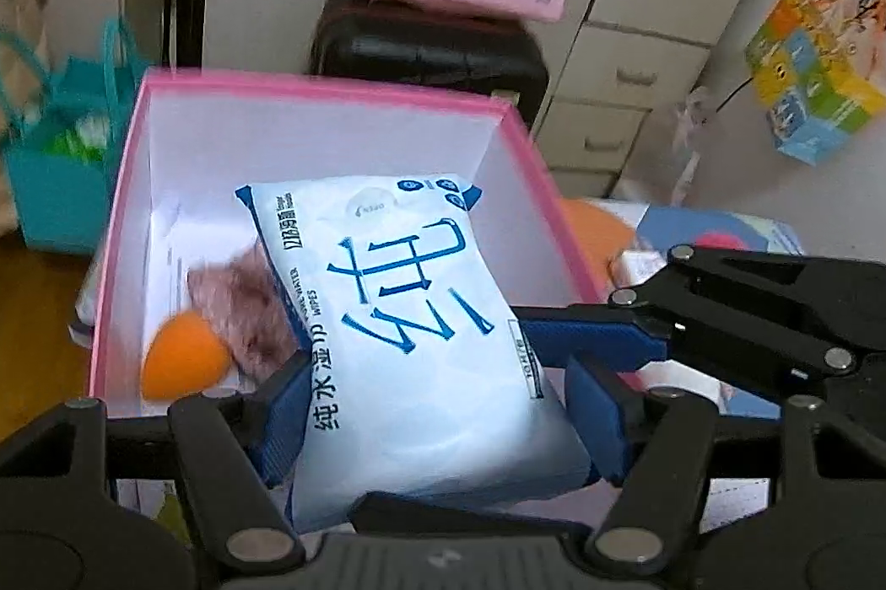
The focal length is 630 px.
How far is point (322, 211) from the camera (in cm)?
17.8
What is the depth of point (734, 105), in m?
1.22
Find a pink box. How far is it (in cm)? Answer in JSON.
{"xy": [316, 93], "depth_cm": 32.3}
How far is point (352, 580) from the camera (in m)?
0.05
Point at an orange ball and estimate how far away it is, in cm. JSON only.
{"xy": [185, 362], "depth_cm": 27.0}
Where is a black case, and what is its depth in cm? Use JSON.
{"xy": [434, 55], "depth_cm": 89.1}
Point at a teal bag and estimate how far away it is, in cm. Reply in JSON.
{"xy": [54, 168], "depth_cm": 77.7}
